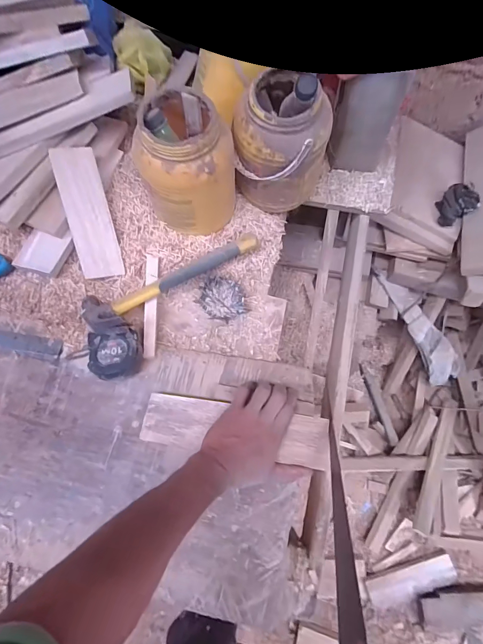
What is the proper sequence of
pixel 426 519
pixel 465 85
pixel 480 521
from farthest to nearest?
1. pixel 480 521
2. pixel 426 519
3. pixel 465 85

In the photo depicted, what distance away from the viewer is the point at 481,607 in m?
0.955

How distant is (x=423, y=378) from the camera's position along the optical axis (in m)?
1.158

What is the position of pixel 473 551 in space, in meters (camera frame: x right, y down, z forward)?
(0.677, 0.672, 1.012)

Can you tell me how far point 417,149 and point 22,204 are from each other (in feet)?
3.037

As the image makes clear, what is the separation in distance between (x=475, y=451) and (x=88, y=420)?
1151 millimetres

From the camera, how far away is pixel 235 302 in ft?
2.039

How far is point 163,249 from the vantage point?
2.132 feet

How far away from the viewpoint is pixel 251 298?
2.137 feet

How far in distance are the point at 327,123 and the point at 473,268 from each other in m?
0.498

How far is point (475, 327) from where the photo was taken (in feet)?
3.684

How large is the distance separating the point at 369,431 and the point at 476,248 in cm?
62.5

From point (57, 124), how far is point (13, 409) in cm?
50.1

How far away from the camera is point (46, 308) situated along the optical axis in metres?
0.638

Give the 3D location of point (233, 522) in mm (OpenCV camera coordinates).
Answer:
(-12, 292, 503)

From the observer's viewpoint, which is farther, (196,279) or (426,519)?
(426,519)

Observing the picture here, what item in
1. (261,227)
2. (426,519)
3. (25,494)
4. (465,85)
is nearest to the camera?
(25,494)

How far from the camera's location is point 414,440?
107.6 cm

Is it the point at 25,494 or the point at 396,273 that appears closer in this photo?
the point at 25,494

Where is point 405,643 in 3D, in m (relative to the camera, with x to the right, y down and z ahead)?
(0.461, 0.902, 0.971)

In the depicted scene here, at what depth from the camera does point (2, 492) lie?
52.2cm

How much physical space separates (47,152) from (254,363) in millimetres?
532
